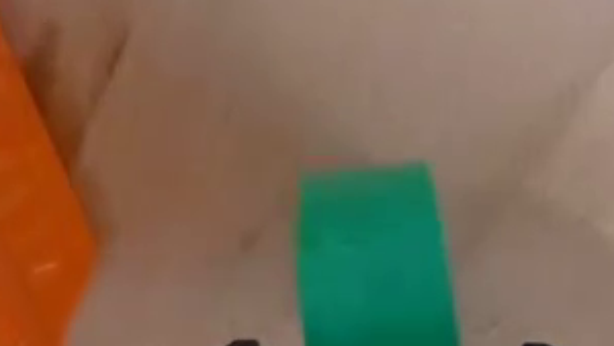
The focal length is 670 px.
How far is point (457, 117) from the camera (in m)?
0.15
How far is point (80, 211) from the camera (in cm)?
15.3
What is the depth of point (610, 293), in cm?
15.8
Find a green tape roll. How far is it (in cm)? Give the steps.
Position in the image: (381, 320)
Endpoints: (303, 335), (455, 316)
Size in pixels = √((455 − 303)² + (335 − 316)²) = 153 px
Actual size ≈ 2.4 cm
Distance from the camera = focal length × actual size / size in pixels = 670 × 2.4 / 153 = 10.5 cm
